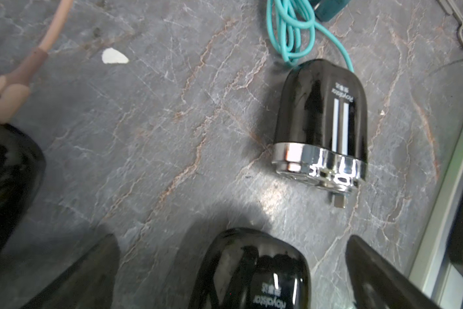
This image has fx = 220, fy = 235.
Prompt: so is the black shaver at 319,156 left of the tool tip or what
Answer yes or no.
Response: no

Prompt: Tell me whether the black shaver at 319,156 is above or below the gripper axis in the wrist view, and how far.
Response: About 0.9in up.

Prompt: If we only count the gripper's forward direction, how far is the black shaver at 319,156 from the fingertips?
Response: 1.2in from the fingertips.

